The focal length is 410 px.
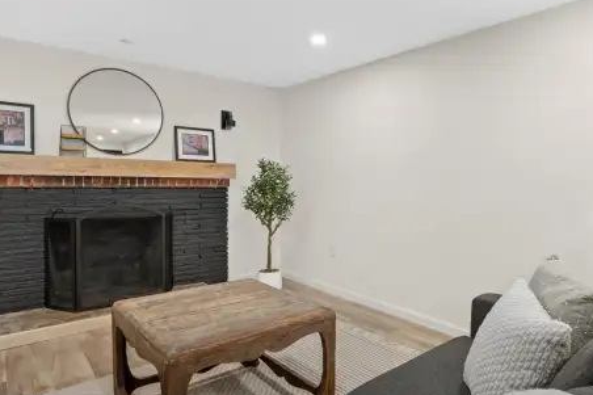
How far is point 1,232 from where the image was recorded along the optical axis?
11.4ft

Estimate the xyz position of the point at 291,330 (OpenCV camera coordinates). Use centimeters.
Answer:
(-1, 60, 192)

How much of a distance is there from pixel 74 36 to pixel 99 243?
1.71 m

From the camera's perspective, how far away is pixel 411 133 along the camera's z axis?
337 cm

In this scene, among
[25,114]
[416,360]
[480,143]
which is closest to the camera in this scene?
[416,360]

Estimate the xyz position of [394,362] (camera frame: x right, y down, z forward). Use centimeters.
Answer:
(64, 107, 266)

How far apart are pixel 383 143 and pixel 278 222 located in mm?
1545

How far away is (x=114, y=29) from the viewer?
123 inches

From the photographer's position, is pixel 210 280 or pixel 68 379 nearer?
pixel 68 379

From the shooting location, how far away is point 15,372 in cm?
271

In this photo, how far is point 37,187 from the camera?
3564 millimetres

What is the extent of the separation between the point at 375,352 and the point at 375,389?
1.38 metres

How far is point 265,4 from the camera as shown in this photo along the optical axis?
2.56 metres

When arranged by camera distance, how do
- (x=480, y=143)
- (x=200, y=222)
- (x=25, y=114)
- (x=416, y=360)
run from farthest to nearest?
(x=200, y=222) → (x=25, y=114) → (x=480, y=143) → (x=416, y=360)

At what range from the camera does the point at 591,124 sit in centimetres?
225

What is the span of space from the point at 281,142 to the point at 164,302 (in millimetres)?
3083

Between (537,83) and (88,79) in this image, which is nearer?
(537,83)

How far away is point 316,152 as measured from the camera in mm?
4443

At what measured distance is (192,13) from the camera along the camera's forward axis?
9.06 feet

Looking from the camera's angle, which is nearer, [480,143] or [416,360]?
[416,360]

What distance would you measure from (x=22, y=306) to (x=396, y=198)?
125 inches

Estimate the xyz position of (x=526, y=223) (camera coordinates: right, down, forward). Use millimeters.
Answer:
(1535, 175, 2607)

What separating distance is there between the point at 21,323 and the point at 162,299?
5.51 feet
